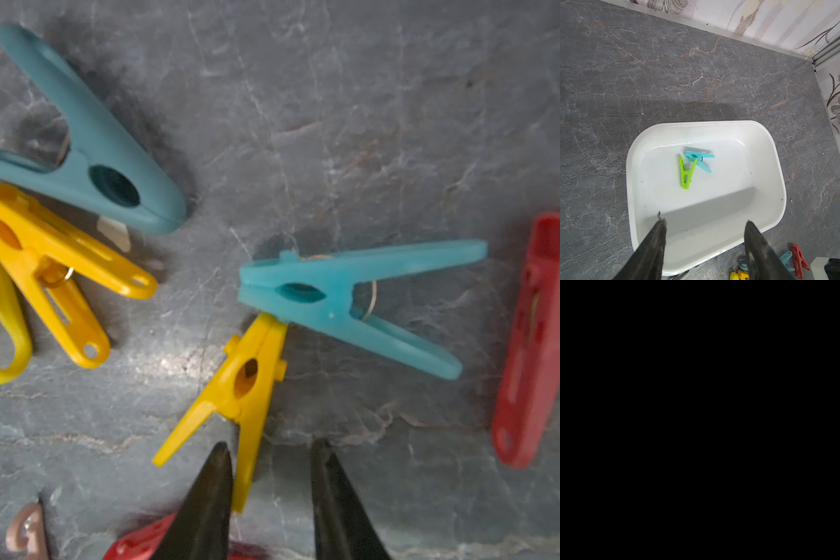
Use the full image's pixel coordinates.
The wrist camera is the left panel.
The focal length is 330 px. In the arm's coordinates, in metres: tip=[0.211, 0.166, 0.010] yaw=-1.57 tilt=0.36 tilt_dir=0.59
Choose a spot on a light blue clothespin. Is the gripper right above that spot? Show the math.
Light blue clothespin: pixel (341, 298)
Going straight down, the gripper lands at: (268, 457)
Error right in the image ≈ 0.019 m
Error up in the image ≈ 0.050 m
Image right, in the arm's axes = (cos(yaw), sin(yaw)) = (cos(-1.57), sin(-1.57)) = (0.001, -1.000)
Image up, in the arm's axes = (-sin(yaw), cos(yaw)) = (1.000, 0.001)
Move = error right · image right + error up · image up = 0.019 · (0.001, -1.000) + 0.050 · (1.000, 0.001) = (0.050, -0.019) m
New position = tip + move = (0.211, 0.166) + (0.050, -0.019) = (0.261, 0.147) m
Distance to move = √(0.050² + (-0.019)²) = 0.053 m
Lined up (within 0.02 m)? 0.053 ≥ 0.02, so no
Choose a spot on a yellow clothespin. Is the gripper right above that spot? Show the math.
Yellow clothespin: pixel (247, 379)
Going straight down, the gripper lands at: (268, 457)
Error right in the image ≈ -0.004 m
Error up in the image ≈ 0.027 m
Image right, in the arm's axes = (cos(yaw), sin(yaw)) = (cos(-1.57), sin(-1.57)) = (0.001, -1.000)
Image up, in the arm's axes = (-sin(yaw), cos(yaw)) = (1.000, 0.001)
Move = error right · image right + error up · image up = -0.004 · (0.001, -1.000) + 0.027 · (1.000, 0.001) = (0.027, 0.004) m
New position = tip + move = (0.211, 0.166) + (0.027, 0.004) = (0.238, 0.170) m
Distance to move = √(0.027² + 0.004²) = 0.027 m
Lined up (within 0.02 m)? 0.027 ≥ 0.02, so no
